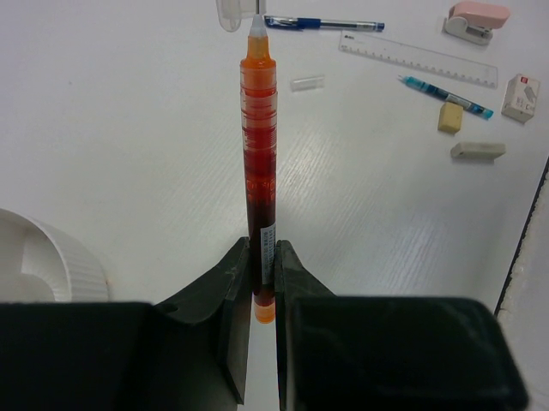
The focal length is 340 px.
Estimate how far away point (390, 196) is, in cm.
36.2
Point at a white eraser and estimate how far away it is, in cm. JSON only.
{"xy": [464, 150], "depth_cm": 37.1}
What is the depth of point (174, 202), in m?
0.335
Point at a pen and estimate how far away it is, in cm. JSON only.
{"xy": [414, 83], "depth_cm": 40.3}
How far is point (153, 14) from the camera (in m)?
0.397
